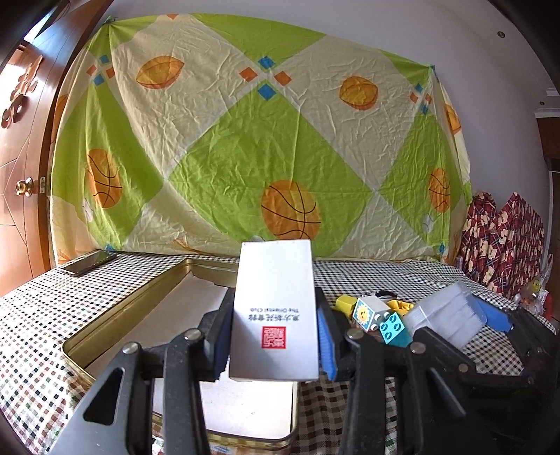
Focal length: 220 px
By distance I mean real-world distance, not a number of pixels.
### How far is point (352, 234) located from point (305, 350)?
approx. 51.5 centimetres

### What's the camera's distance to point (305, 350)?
approx. 8.6 centimetres

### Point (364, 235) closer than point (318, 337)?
nope

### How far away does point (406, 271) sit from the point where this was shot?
approx. 51.6 centimetres

